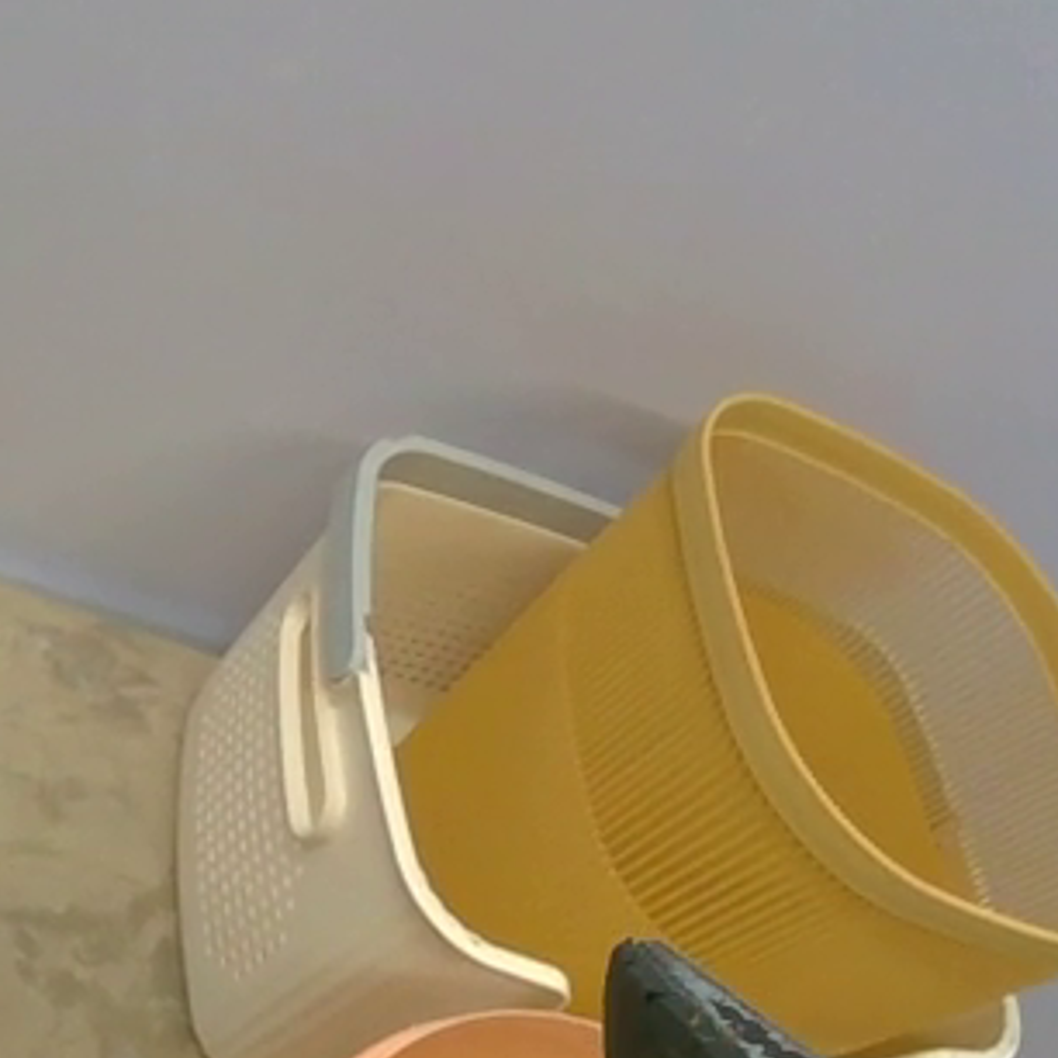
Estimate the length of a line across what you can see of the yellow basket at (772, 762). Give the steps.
True span ≈ 24.6 cm
Edges: (569, 570), (1013, 991)
Span in pixels = √((1013 - 569)² + (991 - 570)²) = 612 px
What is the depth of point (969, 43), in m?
0.577
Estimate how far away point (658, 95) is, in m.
0.586
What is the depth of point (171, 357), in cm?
67.5
